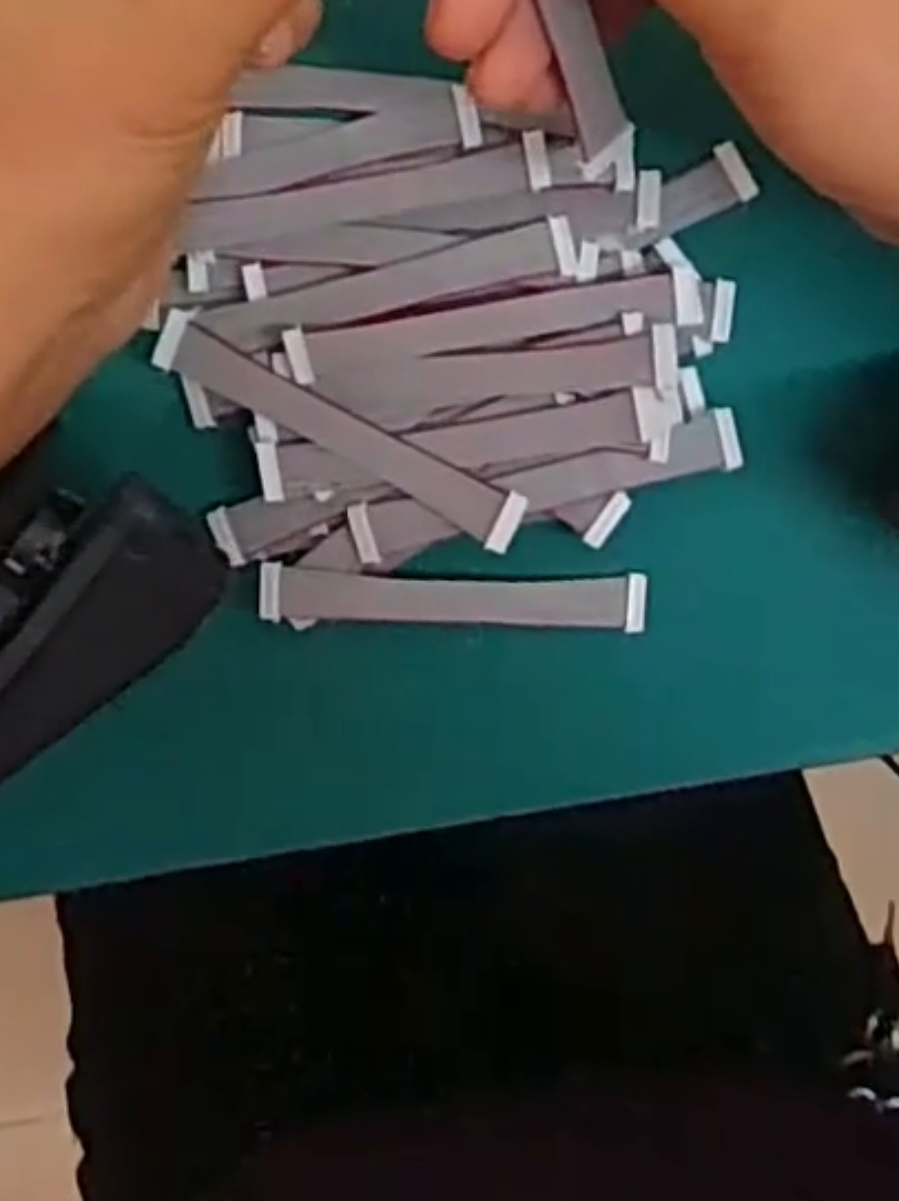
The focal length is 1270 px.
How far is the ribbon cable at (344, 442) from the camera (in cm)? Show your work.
Edges: (161, 333), (515, 528)
True size ≈ 9.0 cm
Size in the image = √((515 - 161)² + (528 - 333)²) = 404 px
Depth = focal length × true size / size in the image = 1270 × 9.0 / 404 = 28.3 cm
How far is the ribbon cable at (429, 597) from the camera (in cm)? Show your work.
Edges: (259, 595), (647, 605)
True size ≈ 9.0 cm
Size in the image = √((647 - 259)² + (605 - 595)²) = 388 px
Depth = focal length × true size / size in the image = 1270 × 9.0 / 388 = 29.5 cm
